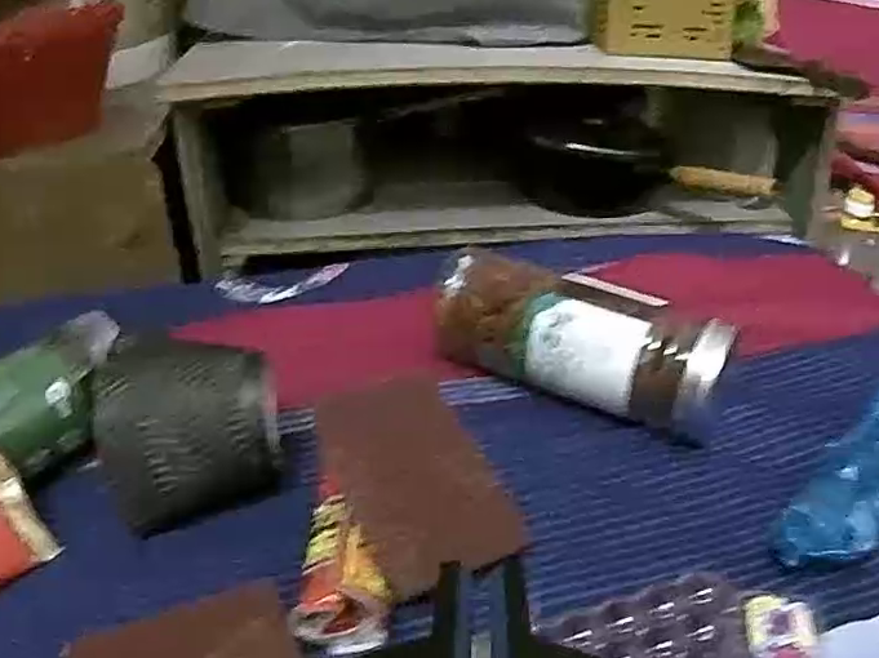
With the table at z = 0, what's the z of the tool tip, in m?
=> about 0.13m
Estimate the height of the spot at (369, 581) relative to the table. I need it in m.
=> about 0.02m
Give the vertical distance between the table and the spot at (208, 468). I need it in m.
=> about 0.03m
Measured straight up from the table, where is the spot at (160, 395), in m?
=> about 0.05m
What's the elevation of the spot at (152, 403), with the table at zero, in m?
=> about 0.05m
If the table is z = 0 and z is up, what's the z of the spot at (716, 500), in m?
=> about 0.00m
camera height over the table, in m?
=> about 0.23m
